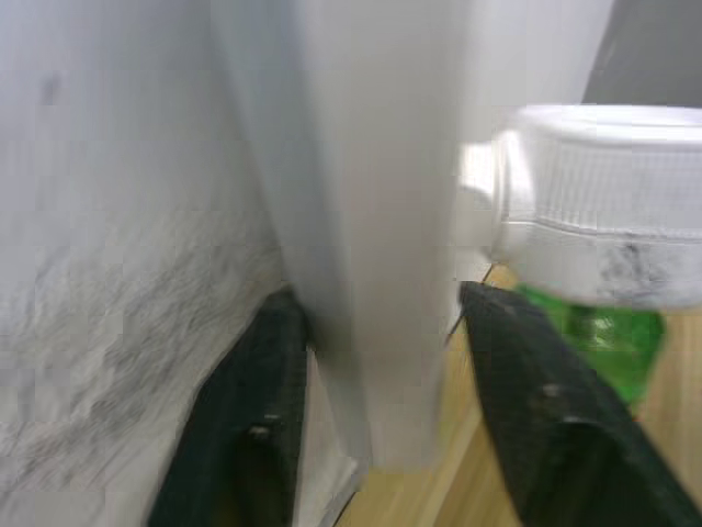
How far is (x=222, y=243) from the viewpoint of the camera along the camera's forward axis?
9.2 cm

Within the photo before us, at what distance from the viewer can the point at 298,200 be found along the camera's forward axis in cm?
7.0

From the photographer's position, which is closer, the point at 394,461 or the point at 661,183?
the point at 661,183

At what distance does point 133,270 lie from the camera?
7.9 cm

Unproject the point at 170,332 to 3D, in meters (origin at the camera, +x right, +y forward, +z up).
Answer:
(-0.037, 0.091, -0.015)

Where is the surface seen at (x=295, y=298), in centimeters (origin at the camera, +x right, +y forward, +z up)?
(-1.0, 8.6, -0.7)

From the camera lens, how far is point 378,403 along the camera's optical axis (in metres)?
0.100

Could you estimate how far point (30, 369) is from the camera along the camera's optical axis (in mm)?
71

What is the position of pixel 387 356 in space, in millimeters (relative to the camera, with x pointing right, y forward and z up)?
(8, 86, -19)

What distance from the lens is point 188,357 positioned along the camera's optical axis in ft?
0.321

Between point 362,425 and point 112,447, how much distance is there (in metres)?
0.055

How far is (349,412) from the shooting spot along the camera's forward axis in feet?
0.348

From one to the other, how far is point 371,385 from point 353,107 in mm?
60

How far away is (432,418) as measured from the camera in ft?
0.350

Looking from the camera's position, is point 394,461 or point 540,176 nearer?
point 540,176

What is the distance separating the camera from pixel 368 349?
8.5 cm

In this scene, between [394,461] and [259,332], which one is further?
[394,461]

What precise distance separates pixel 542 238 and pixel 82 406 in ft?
0.305

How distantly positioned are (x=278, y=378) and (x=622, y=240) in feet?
0.225

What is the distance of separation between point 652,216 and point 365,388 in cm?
6.5

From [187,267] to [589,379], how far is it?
0.074 m
